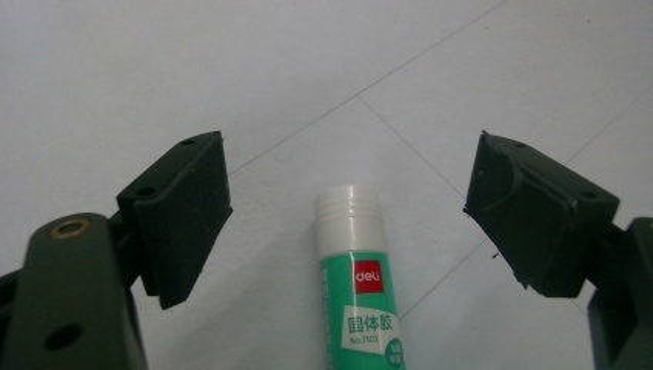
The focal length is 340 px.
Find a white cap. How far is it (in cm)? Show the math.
Position in the image: (350, 232)
Opposite edges: (345, 185), (351, 249)
Size in the image = √((351 − 345)² + (249 − 185)²) = 64 px
Physical size ≈ 2.3 cm
Depth = focal length × physical size ÷ size in the image = 340 × 2.3 ÷ 64 = 12.2 cm
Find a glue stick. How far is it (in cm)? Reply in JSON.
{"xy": [364, 341], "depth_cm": 9.9}
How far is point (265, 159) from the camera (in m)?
0.154
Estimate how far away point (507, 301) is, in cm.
12.7
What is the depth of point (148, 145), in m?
0.156
